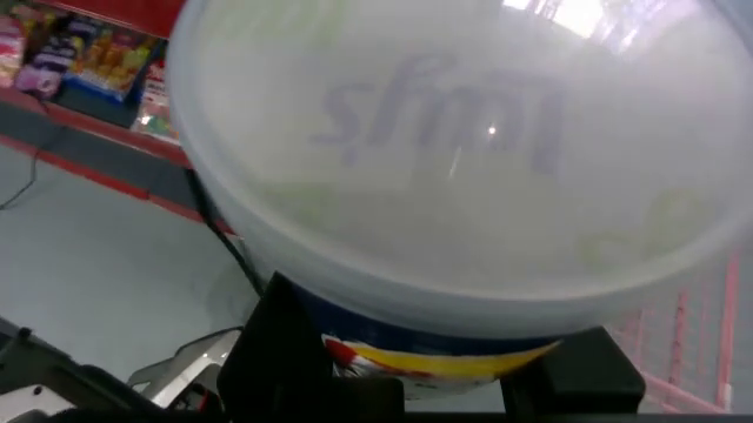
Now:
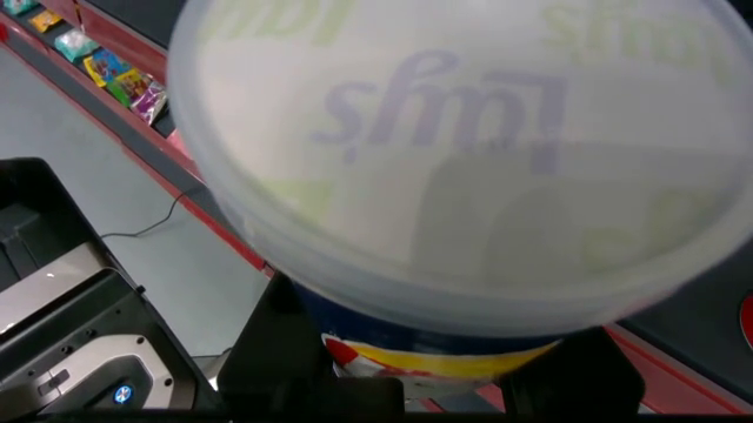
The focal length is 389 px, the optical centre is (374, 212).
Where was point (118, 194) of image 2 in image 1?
out of view
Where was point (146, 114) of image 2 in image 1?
out of view
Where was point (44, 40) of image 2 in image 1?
out of view
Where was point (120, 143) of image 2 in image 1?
out of view
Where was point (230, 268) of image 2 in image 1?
[117, 209]
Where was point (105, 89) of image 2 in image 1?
out of view
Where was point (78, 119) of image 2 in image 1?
out of view
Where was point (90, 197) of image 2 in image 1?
out of view
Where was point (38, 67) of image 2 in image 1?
out of view
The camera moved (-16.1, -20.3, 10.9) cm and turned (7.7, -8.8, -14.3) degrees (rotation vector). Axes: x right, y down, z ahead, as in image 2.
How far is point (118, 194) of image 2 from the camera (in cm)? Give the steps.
Match in image 1: out of view, so can't triangulate
Depth by eye ≈ 151.2 cm
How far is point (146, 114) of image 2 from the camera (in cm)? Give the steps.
Match in image 1: out of view, so can't triangulate
Depth by eye ≈ 95.0 cm
